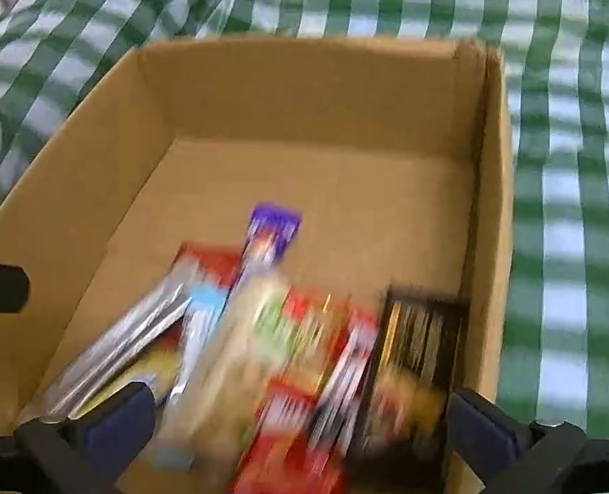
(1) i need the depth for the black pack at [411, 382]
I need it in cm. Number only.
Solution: 25.1
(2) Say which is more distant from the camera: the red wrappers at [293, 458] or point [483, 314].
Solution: red wrappers at [293, 458]
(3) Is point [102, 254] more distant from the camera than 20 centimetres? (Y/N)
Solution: Y
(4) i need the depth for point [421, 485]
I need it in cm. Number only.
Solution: 22.4
